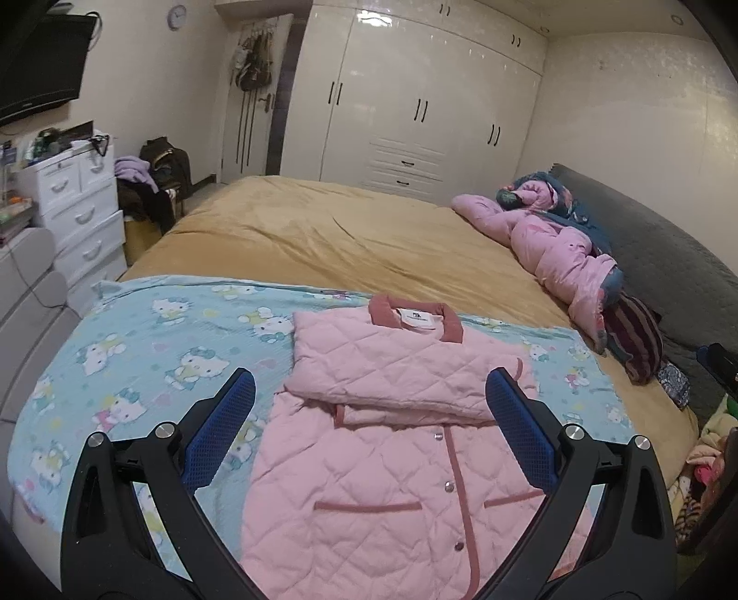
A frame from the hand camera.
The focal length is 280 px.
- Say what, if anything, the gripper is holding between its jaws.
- The gripper's jaws are open and not holding anything.
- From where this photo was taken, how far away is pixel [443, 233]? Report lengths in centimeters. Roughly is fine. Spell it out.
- one hundred thirty-five centimetres
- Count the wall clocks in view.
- There is one wall clock.
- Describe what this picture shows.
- An open two-jawed gripper is above a partly folded pink quilted jacket on a blue cartoon-cat sheet, on a bed with a tan cover in a bedroom with white wardrobes.
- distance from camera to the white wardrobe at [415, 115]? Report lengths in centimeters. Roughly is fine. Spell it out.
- two hundred twenty-two centimetres
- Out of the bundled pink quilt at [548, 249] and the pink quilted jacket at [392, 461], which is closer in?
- the pink quilted jacket
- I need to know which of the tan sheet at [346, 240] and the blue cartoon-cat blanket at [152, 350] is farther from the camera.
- the tan sheet
